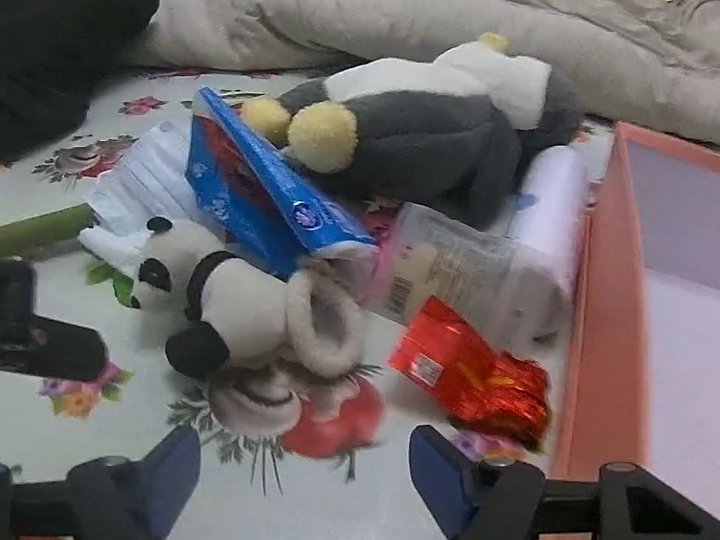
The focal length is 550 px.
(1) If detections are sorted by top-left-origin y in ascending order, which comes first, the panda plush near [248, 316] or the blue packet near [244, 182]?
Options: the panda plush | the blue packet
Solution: the blue packet
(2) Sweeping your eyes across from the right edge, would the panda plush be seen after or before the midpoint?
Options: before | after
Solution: after
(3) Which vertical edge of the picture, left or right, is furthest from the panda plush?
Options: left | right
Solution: right
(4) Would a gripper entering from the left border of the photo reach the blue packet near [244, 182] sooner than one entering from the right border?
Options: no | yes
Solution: yes
